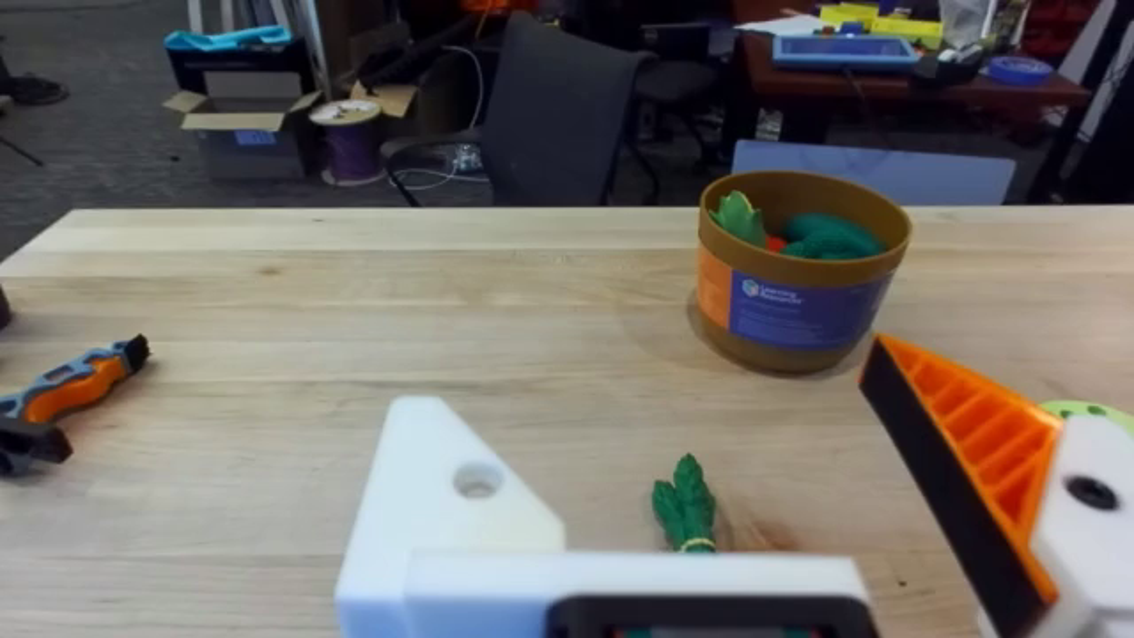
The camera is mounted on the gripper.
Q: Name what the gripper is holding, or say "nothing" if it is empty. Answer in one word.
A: Nothing
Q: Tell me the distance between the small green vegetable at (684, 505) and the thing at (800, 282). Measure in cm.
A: I get 15.8 cm.
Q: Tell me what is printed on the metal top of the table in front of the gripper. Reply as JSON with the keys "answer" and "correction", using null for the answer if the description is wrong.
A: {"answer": null, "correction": "The table top is light-colored wood, not metal, and no printing is visible on it."}
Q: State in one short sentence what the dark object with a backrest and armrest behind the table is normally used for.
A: It is normally used for sitting on.
